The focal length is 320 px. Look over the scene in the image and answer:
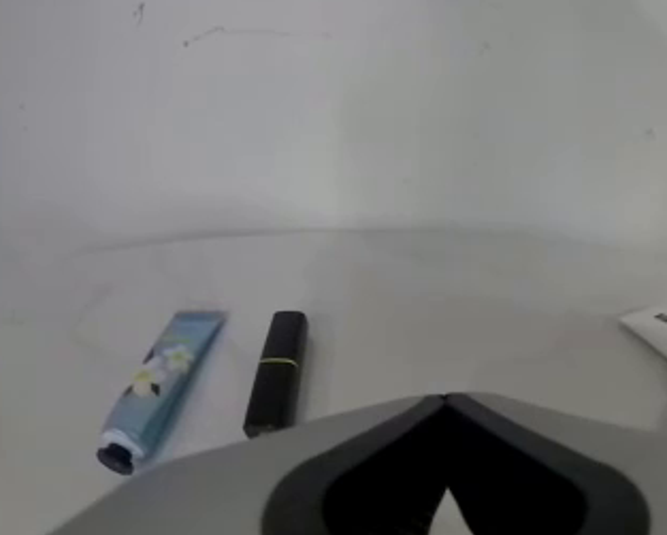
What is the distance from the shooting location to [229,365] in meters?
0.191

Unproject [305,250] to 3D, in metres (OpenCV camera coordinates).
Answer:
(-0.024, -0.015, 0.286)

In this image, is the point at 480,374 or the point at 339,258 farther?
the point at 339,258

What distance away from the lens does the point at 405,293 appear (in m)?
0.228

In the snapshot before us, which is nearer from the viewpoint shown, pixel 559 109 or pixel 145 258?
pixel 559 109

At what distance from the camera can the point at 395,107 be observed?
9.53 inches

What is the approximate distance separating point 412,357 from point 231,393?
0.103 meters

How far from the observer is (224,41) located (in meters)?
0.240

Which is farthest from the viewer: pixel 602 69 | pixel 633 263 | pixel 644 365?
pixel 633 263

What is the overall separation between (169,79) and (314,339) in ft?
0.853

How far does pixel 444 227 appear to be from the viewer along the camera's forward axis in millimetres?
290

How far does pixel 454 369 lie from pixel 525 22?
0.267 metres

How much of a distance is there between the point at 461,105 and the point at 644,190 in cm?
21.5

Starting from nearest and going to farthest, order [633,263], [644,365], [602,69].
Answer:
[644,365] → [602,69] → [633,263]

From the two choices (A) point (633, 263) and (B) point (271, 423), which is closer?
(B) point (271, 423)

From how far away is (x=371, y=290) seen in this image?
23.4 cm

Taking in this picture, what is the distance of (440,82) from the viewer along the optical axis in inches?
8.79

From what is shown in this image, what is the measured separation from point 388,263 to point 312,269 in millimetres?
62

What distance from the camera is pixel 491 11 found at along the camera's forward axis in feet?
0.601

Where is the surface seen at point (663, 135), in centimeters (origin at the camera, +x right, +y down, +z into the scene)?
(30.7, -12.6, 18.4)

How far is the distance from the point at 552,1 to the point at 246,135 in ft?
0.937

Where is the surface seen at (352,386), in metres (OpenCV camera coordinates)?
(0.008, 0.064, 0.171)

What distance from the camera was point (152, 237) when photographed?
0.351m
